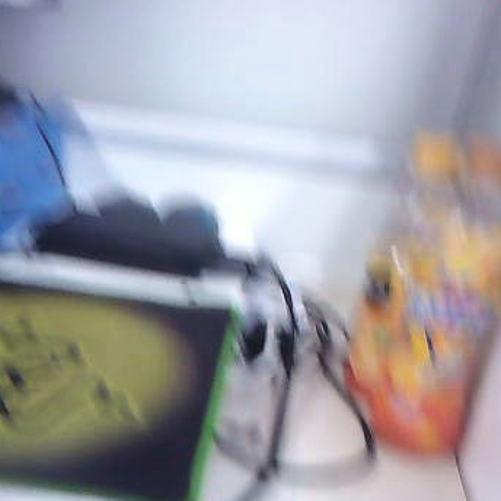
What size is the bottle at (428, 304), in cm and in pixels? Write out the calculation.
Physical span ~ 21.4 cm
Opposite edges: (384, 440), (481, 144)
Span in pixels = sqrt((481 - 384)**2 + (440 - 144)**2) = 311 px
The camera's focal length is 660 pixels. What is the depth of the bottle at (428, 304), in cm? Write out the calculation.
Distance from the camera = focal length * physical span / span in pixels = 660 * 21.4 / 311 = 45.4 cm
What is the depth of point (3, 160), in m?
0.58
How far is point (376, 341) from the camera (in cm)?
50.7
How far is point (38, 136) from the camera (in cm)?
64.8
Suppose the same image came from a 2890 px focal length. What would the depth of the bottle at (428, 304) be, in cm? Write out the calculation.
Distance from the camera = focal length * physical span / span in pixels = 2890 * 21.4 / 311 = 198.9 cm
